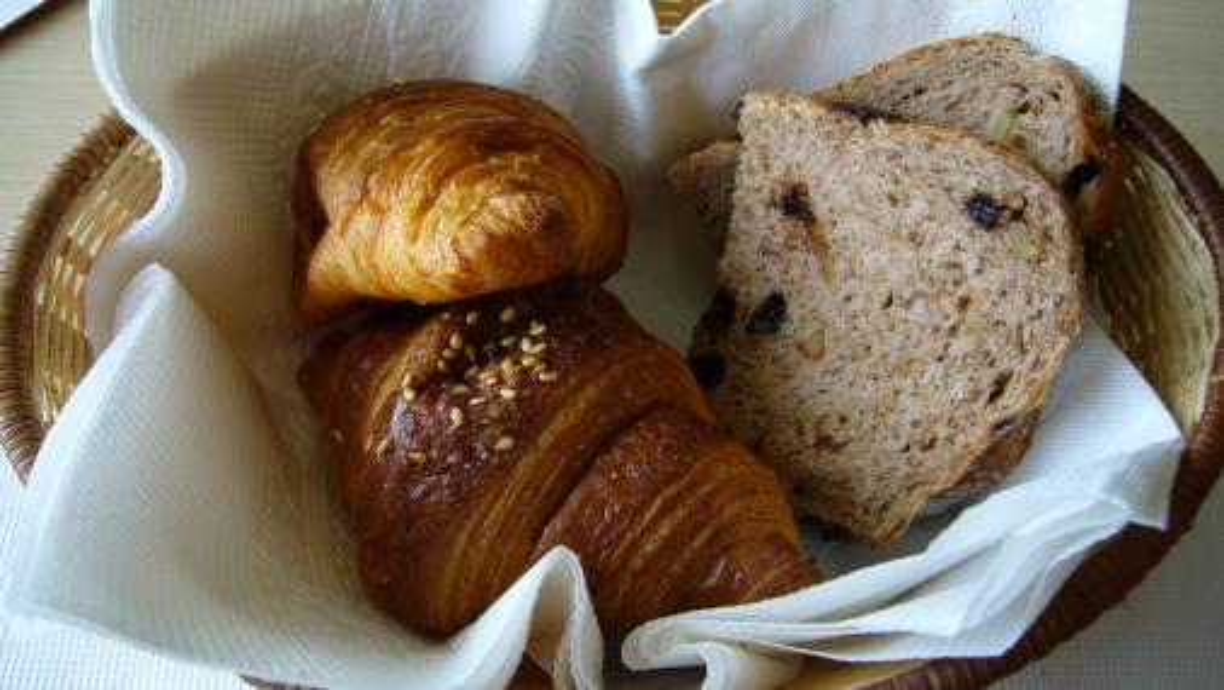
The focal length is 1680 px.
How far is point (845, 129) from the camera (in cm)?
41.9
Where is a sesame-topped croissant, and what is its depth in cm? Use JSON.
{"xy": [540, 463], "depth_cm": 38.7}
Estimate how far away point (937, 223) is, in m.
0.411
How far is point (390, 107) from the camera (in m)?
0.419
